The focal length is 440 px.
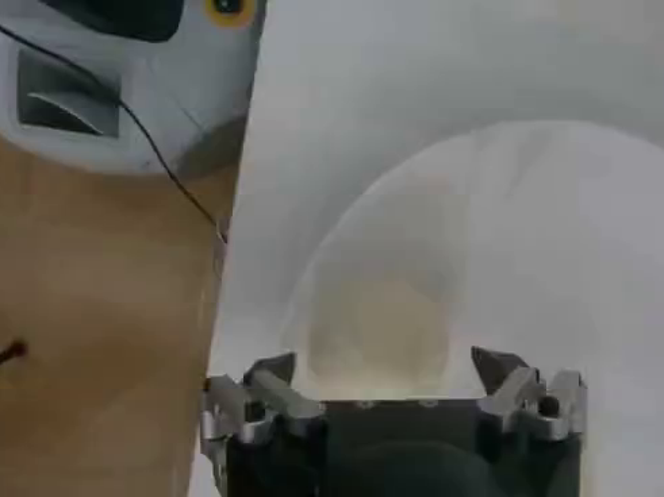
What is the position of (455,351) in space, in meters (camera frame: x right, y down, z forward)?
(0.074, 0.062, 0.259)

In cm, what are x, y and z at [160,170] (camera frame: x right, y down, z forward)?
(-32.0, -14.5, 85.3)

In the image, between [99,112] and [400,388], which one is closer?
[400,388]

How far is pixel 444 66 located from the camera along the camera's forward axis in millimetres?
263

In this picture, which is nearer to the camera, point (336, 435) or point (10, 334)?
point (336, 435)

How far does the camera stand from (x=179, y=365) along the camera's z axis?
1019 mm

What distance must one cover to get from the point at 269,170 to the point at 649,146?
0.22 meters

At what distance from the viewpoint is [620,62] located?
10.25 inches

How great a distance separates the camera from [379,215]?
0.791 ft

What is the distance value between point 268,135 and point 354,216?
76 millimetres

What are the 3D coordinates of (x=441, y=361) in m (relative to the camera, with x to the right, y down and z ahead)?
(0.066, 0.068, 0.259)

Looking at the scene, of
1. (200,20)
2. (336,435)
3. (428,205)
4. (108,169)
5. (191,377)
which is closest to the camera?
(336,435)

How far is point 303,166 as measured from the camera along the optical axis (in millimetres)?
265

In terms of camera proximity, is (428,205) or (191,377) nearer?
(428,205)

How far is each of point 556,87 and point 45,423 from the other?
47.38 inches

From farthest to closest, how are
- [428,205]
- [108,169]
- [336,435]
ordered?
[108,169] → [428,205] → [336,435]

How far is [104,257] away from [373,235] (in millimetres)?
946

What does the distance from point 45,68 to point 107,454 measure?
2.662 feet

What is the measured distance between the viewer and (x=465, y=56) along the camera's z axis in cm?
26.2

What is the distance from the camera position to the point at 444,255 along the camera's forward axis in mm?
255

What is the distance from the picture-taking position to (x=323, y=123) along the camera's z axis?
265mm

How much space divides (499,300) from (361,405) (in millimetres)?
155

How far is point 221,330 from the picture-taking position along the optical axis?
26.8 centimetres
